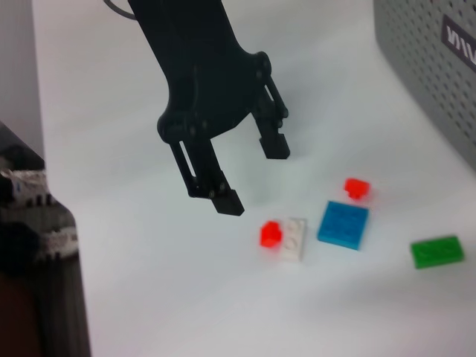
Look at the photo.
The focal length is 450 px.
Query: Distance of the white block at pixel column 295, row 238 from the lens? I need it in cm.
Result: Roughly 34.3 cm from the viewpoint.
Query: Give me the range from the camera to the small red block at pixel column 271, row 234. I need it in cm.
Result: Somewhere near 34.2 cm.
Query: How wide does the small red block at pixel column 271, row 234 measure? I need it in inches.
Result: 0.7 in
